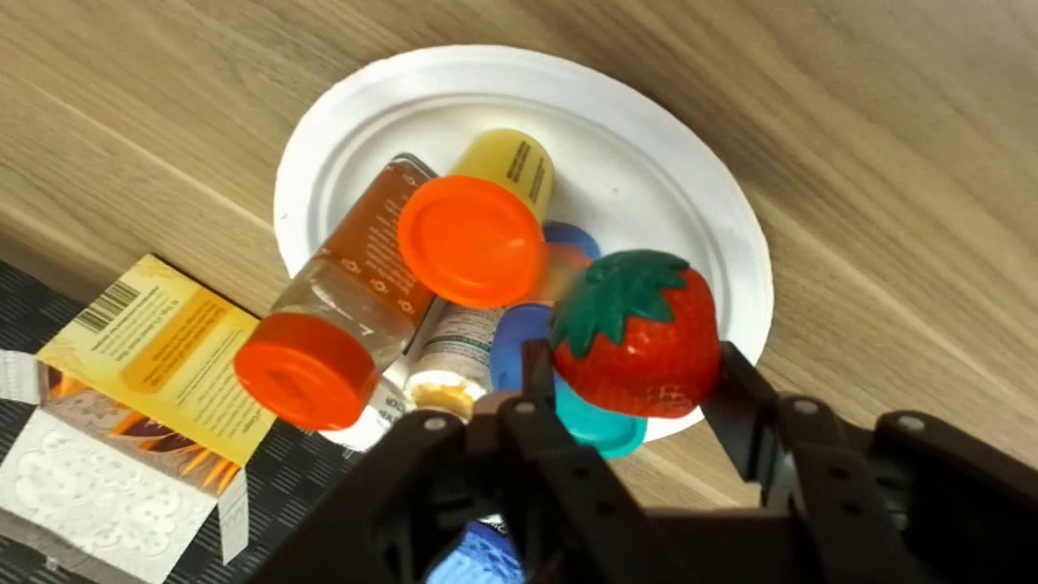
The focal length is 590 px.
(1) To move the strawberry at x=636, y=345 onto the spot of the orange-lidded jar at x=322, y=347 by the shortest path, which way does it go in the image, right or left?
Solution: left
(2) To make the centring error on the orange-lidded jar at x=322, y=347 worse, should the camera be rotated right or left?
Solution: right
